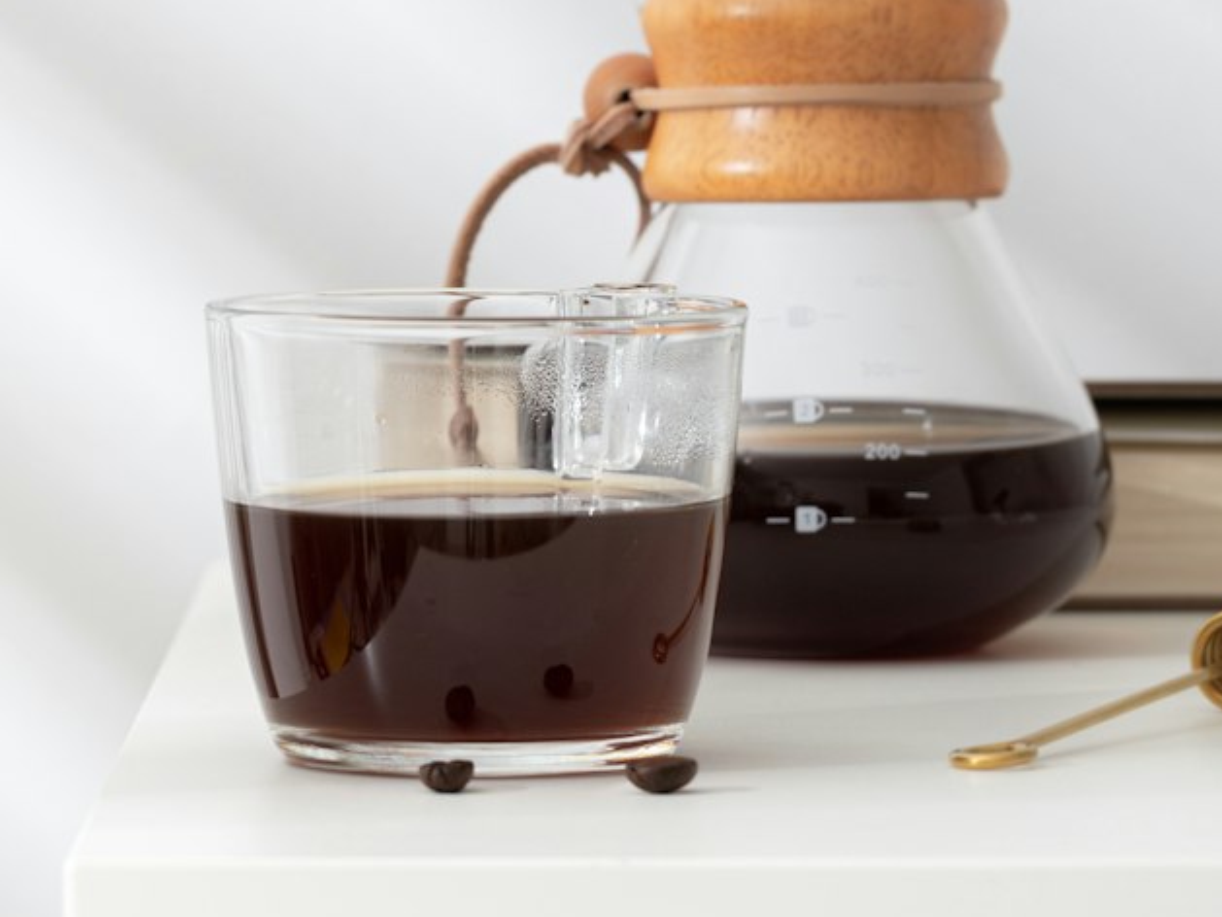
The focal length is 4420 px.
the clear glass cup - width ... 76mm
farther one between the clear glass cup and the wooden collar on carafe ... The wooden collar on carafe
depth at the chemex coffee maker ... 774mm
estimated 3D distance, the chemex coffee maker seen at [838, 162] to the clear glass cup seen at [478, 515] ... 134mm
